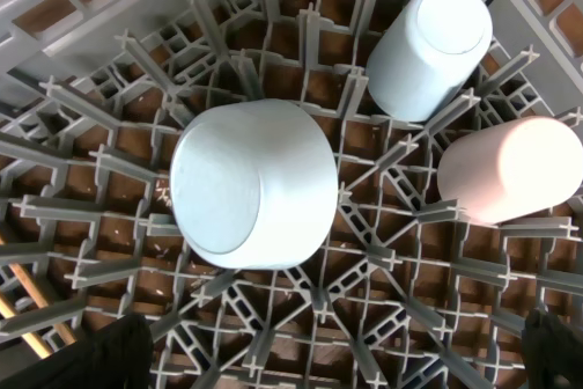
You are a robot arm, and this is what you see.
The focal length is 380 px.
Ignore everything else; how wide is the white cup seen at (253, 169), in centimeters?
10.9 cm
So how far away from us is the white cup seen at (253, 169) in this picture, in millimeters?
207 mm
